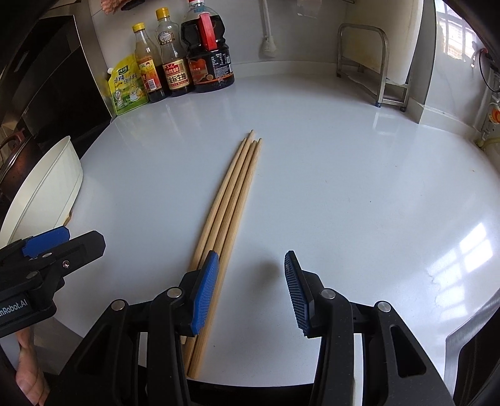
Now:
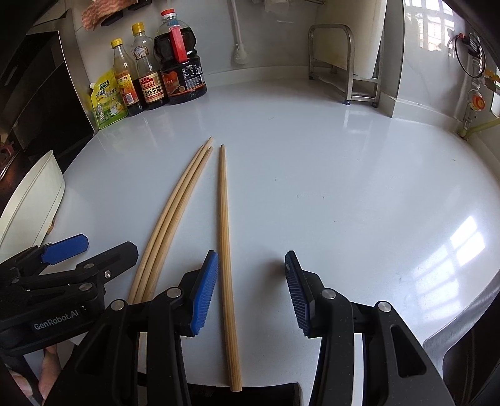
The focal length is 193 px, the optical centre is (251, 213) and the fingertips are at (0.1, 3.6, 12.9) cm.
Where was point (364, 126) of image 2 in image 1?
[392, 130]
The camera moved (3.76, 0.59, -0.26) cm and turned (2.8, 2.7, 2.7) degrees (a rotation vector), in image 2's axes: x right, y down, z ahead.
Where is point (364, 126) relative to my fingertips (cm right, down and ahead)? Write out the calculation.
Match in image 1: (392, 130)
Lens distortion: too large to triangulate
Estimated depth ≈ 23.8 cm
Right of the camera ≈ 17.5 cm
Down from the camera ≈ -13.4 cm
Offset = (right, down, depth) - fingertips = (17.5, -13.4, 23.8) - (0.1, 3.6, 12.9) = (17.4, -17.0, 10.9) cm
Between the fingers? no
